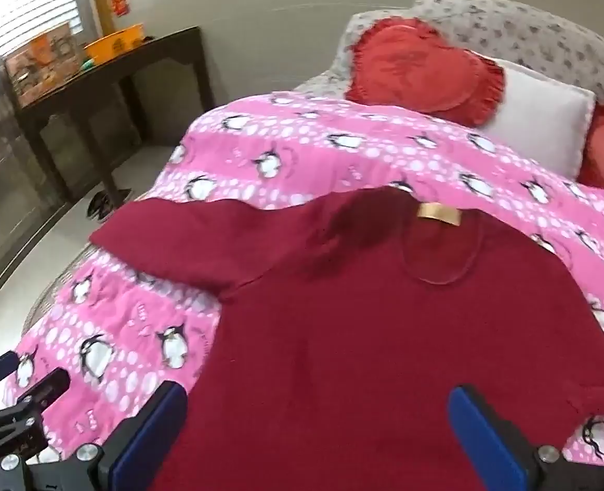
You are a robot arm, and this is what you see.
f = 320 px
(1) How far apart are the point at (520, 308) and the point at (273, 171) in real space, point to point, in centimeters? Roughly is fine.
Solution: 36
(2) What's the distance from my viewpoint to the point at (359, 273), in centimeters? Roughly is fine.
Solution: 33
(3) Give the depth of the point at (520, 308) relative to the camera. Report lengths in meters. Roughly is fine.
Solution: 0.27
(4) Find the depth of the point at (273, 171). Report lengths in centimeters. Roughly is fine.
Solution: 44
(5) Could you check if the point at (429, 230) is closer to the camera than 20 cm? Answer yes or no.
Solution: no
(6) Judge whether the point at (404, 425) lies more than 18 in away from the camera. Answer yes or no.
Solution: no
